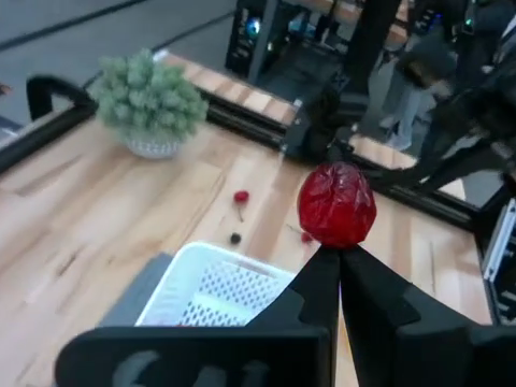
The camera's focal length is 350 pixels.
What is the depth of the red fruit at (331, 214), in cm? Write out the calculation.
Actual size ≈ 2.4 cm
Opposite edges: (318, 242), (356, 167)
Size in the image = √((356 − 318)² + (242 − 167)²) = 84 px
Depth = focal length × actual size / size in the image = 350 × 2.4 / 84 = 10.0 cm
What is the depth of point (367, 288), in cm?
7.4
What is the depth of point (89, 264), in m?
0.401
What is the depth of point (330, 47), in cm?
308.6
